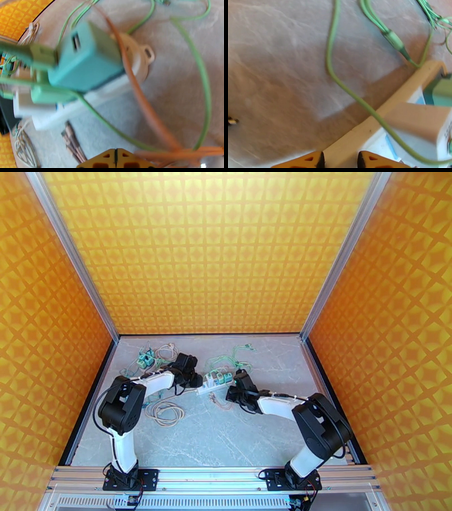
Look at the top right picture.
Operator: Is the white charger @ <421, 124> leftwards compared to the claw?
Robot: no
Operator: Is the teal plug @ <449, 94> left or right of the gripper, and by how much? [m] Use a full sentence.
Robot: With respect to the gripper tips, the lateral displacement of the teal plug @ <449, 94> is 0.097m to the right.
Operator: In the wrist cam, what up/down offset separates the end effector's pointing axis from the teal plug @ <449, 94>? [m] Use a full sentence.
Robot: In the end effector frame, the vertical misalignment between the approach axis and the teal plug @ <449, 94> is 0.032m up.
